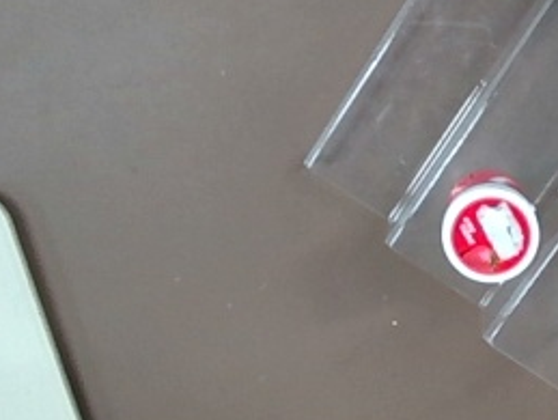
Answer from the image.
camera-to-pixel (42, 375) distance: 70.4 cm
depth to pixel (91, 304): 68.7 cm
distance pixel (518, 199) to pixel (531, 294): 19.2 cm
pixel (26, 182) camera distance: 67.8 cm
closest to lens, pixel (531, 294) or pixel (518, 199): pixel (518, 199)
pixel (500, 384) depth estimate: 62.8 cm
